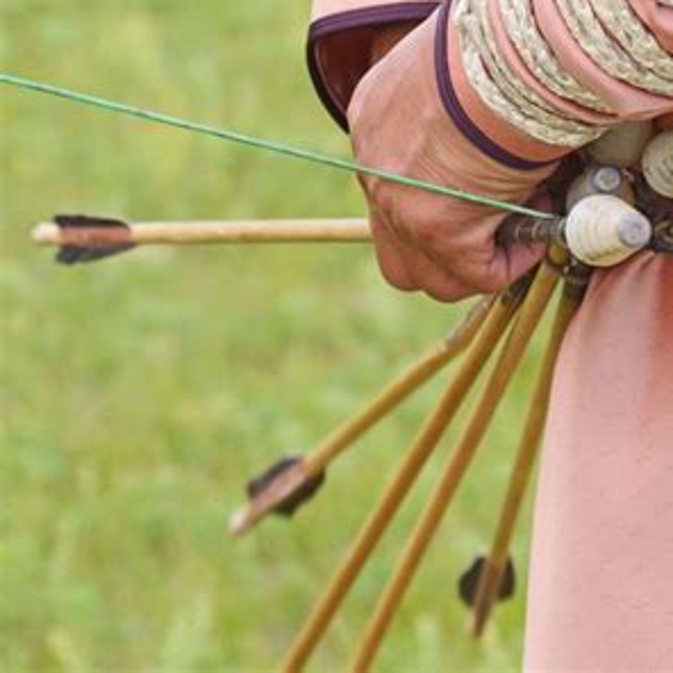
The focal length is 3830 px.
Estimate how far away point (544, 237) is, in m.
1.59
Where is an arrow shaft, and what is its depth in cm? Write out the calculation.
Location: (208, 233)
Opposite edges: (35, 235), (369, 230)
Size in the image = √((369 - 35)² + (235 - 230)²) = 334 px
Physical size ≈ 15.4 cm
Depth = focal length × physical size / size in the image = 3830 × 15.4 / 334 = 176.6 cm
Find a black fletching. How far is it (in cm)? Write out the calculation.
Location: (89, 251)
Opposite edges: (60, 246), (130, 242)
Size in the image = √((130 - 60)² + (246 - 242)²) = 70 px
Physical size ≈ 3.4 cm
Depth = focal length × physical size / size in the image = 3830 × 3.4 / 70 = 186.0 cm
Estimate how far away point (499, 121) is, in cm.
151.4
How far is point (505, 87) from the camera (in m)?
1.50
